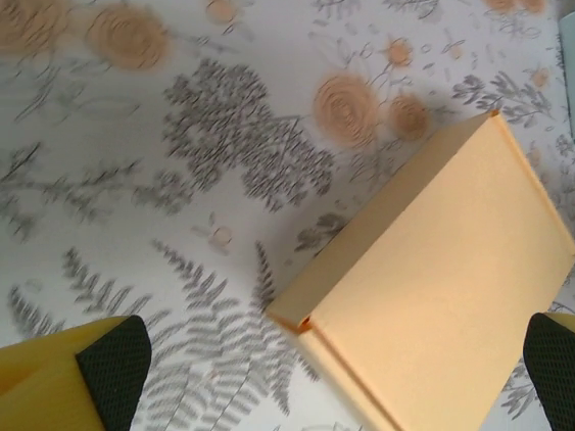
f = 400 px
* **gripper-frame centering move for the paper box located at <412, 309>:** 3.2 centimeters to the right; 4.7 centimeters down.
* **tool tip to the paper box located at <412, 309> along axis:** 5.9 centimeters.
